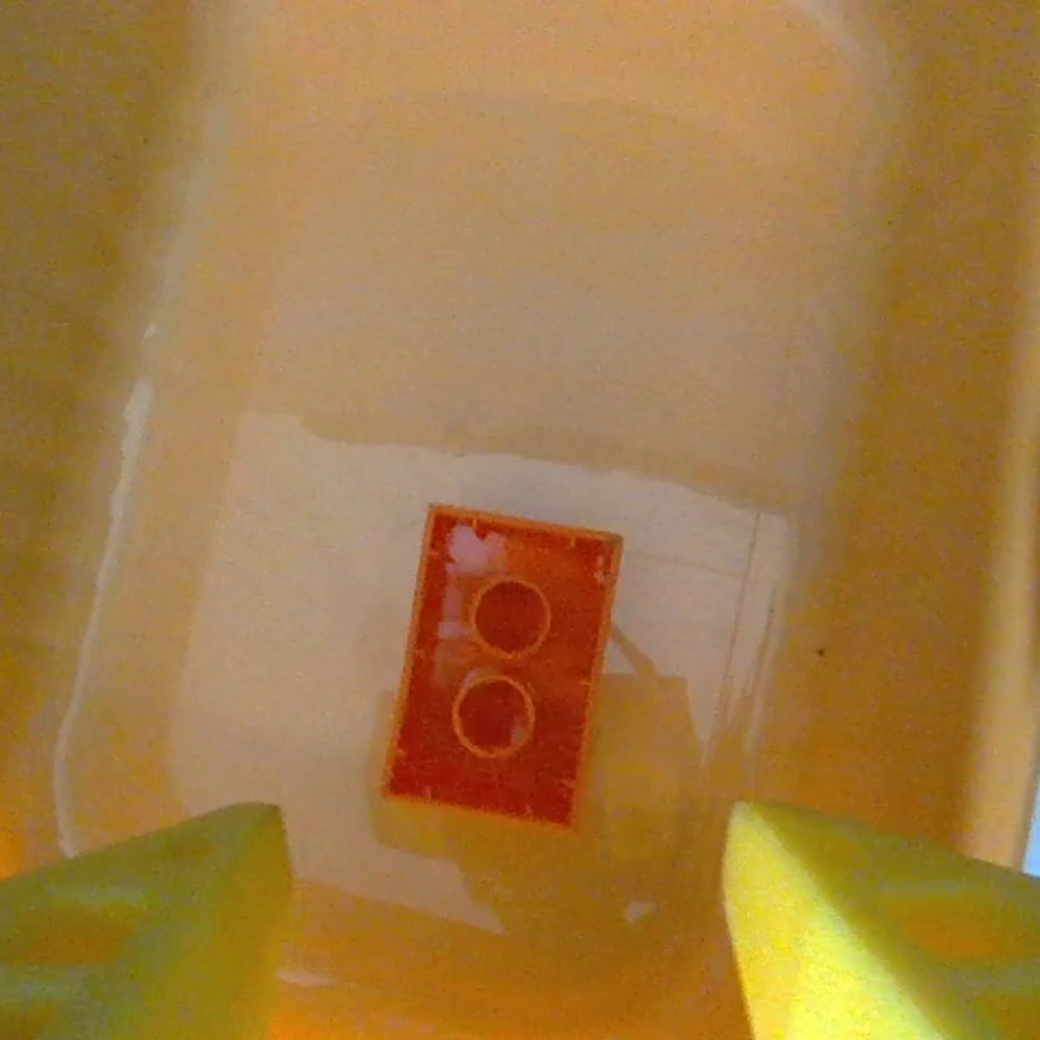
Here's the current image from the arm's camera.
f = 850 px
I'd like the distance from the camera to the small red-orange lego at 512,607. 5.3 in.
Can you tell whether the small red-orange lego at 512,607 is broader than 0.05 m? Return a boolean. False
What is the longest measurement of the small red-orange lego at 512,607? 1.8 in.
